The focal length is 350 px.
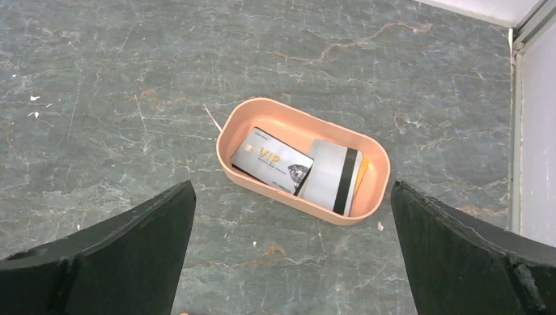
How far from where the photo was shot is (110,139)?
42.9cm

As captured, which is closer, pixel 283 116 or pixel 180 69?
pixel 283 116

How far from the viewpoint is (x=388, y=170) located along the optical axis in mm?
380

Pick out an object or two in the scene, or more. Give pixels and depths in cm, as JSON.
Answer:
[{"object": "credit cards", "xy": [272, 159], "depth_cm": 41.6}, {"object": "salmon-pink oval tray", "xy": [234, 128], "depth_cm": 41.4}]

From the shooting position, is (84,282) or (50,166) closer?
(84,282)

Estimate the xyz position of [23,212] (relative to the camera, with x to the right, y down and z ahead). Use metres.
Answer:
(-0.275, 0.060, 0.393)

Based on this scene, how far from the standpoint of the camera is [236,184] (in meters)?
0.412

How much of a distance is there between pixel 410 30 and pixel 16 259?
1.817ft

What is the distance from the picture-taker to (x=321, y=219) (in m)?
0.399

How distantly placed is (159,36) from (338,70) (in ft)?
0.835

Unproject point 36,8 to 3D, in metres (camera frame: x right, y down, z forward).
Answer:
(-0.341, -0.211, 0.504)

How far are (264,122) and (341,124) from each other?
0.331ft

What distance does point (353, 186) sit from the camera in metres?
0.405

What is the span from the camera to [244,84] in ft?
1.532

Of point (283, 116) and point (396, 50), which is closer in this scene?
point (283, 116)

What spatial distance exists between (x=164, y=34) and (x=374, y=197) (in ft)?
1.185

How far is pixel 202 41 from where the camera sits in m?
0.493

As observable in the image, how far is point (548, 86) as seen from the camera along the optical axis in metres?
0.463
